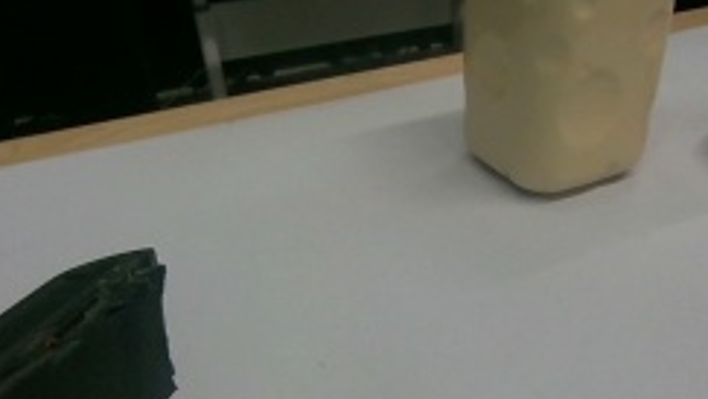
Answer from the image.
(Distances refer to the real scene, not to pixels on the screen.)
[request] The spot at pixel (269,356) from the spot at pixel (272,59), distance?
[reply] 65.5 inches
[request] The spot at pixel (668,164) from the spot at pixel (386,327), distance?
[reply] 8.2 inches
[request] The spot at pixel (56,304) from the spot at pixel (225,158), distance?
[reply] 12.9 inches
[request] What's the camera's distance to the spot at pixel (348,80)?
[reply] 21.9 inches
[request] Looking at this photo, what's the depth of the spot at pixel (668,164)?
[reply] 13.8 inches
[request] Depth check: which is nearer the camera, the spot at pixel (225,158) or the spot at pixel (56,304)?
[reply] The spot at pixel (56,304)
